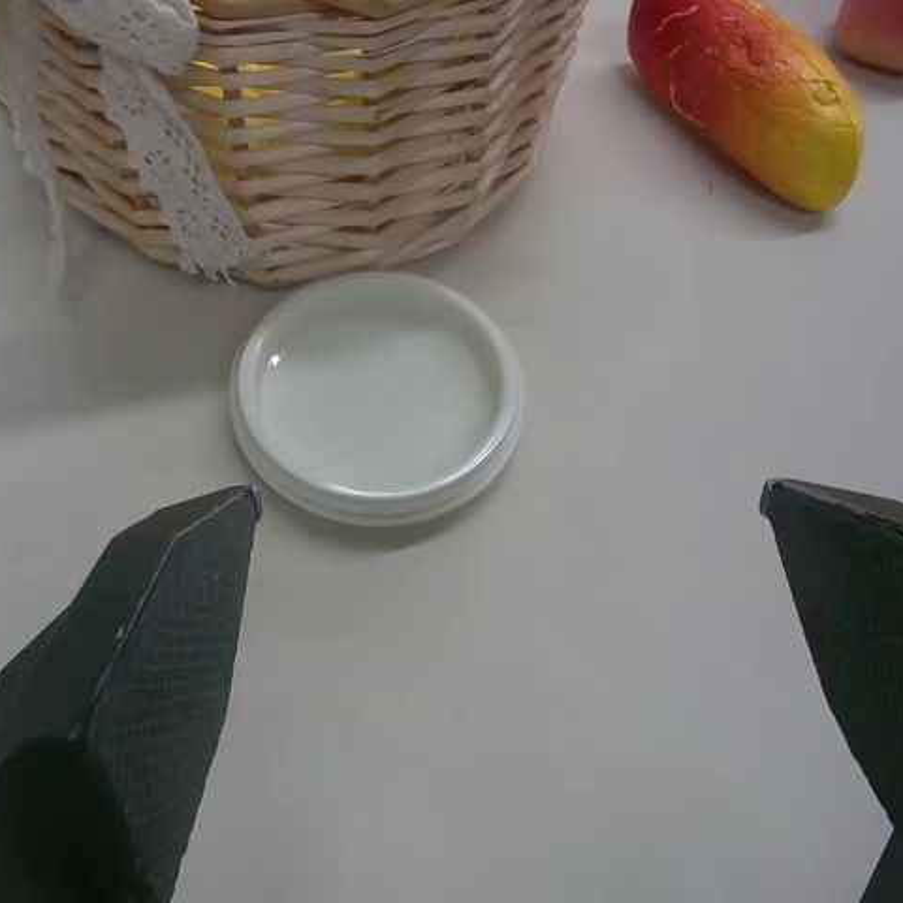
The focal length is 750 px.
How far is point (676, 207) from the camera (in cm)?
27.3
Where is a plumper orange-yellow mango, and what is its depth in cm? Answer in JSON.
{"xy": [736, 70], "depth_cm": 28.2}
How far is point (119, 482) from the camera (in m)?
0.205
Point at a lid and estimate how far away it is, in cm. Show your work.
Location: (377, 390)
Endpoints: (232, 398), (523, 398)
Apparent span = 523 − 232 = 291 px
Real span ≈ 8.4 cm
Distance from the camera = focal length × real span ÷ apparent span = 750 × 8.4 ÷ 291 = 21.6 cm
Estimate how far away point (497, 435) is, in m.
0.211
